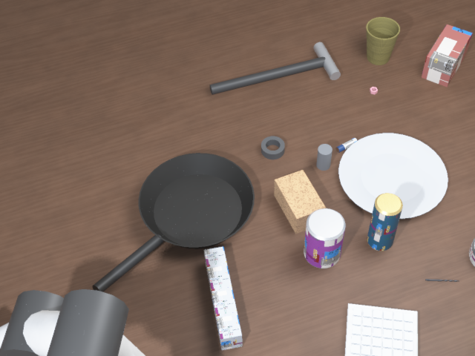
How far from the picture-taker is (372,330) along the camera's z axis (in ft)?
4.50

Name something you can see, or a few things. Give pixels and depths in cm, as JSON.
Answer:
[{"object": "can", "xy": [323, 238], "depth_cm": 138.7}]

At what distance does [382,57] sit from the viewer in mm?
1788

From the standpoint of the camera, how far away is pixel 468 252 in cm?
148.7

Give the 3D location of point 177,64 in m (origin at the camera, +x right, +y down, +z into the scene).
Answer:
(-0.148, -0.282, 1.834)

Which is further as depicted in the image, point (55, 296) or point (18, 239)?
point (18, 239)

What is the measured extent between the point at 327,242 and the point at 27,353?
23.20 inches

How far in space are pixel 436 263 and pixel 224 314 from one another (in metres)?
0.44

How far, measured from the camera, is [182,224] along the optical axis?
5.052 ft

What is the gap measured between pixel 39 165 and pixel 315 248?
653 mm

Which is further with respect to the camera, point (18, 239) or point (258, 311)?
point (18, 239)

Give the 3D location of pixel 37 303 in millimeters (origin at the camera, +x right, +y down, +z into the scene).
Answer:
(-296, 186, 1098)

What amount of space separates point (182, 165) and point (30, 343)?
2.098 feet

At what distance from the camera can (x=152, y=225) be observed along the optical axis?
1.52 metres

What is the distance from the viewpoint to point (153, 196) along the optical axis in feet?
5.16

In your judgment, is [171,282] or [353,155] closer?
[171,282]

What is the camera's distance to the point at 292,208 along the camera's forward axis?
149.3 cm

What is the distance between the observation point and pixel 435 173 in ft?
5.23
